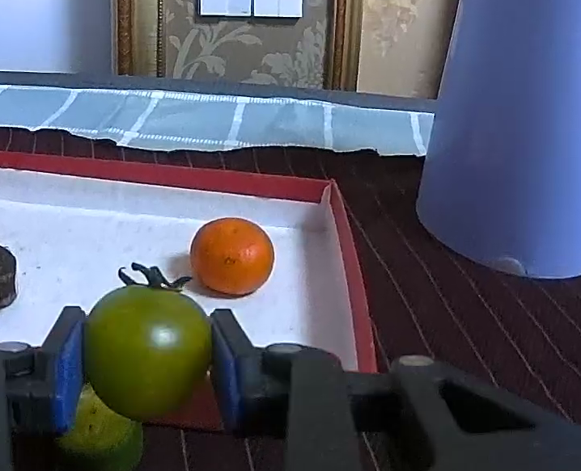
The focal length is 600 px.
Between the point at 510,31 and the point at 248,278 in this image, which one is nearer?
the point at 248,278

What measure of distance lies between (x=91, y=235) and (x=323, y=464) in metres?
0.312

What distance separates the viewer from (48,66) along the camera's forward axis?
3.137 ft

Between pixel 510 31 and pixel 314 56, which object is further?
pixel 314 56

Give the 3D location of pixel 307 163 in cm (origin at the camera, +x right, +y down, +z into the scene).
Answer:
(1.4, -5.7, 48.3)

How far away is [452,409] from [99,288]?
25.2cm

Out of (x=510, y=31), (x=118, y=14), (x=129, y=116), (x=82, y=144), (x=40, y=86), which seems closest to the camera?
(x=510, y=31)

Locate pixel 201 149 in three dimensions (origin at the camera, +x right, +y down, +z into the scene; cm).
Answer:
(-7.1, -6.9, 47.9)

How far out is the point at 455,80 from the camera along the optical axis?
381 mm

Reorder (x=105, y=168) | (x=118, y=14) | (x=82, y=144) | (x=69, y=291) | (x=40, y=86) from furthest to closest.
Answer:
(x=118, y=14)
(x=40, y=86)
(x=82, y=144)
(x=105, y=168)
(x=69, y=291)

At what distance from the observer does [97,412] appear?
19.6 cm

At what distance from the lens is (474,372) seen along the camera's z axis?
0.280 m

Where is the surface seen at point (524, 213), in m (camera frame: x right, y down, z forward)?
(0.148, -0.011, 0.358)

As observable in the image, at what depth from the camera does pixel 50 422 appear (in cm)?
9.4

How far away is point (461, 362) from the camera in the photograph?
0.287 meters

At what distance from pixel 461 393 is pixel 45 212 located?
0.341 m

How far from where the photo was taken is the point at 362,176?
0.477 metres

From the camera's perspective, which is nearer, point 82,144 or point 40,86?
point 82,144

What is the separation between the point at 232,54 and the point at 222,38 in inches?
1.27

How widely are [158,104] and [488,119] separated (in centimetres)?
36.1

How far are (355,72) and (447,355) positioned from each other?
809mm

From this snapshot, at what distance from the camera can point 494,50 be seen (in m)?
0.343

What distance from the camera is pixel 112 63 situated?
947mm
